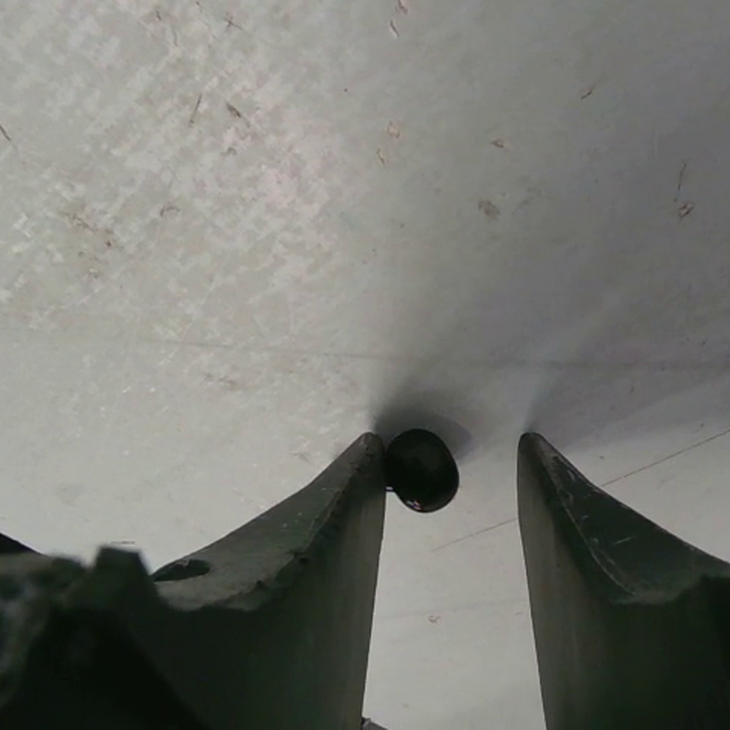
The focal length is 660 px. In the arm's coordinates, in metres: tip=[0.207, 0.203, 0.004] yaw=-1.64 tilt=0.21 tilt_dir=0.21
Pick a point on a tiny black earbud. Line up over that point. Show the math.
Tiny black earbud: at (420, 470)
Going straight down, the gripper lands at: (447, 444)
Error right in the image ~ -0.006 m
Error up in the image ~ 0.000 m
Image right, in the arm's axes = (cos(yaw), sin(yaw)) = (cos(-1.64), sin(-1.64)) = (-0.069, -0.998)
Image up, in the arm's axes = (-sin(yaw), cos(yaw)) = (0.998, -0.069)
Move = error right * image right + error up * image up = -0.006 * (-0.069, -0.998) + 0.000 * (0.998, -0.069) = (0.000, 0.006) m
Target = tip + move = (0.207, 0.203) + (0.000, 0.006) = (0.207, 0.209) m
Distance to move = sqrt(0.000**2 + 0.006**2) = 0.006 m
Lined up already (within 0.02 m)? 0.006 < 0.02, so yes
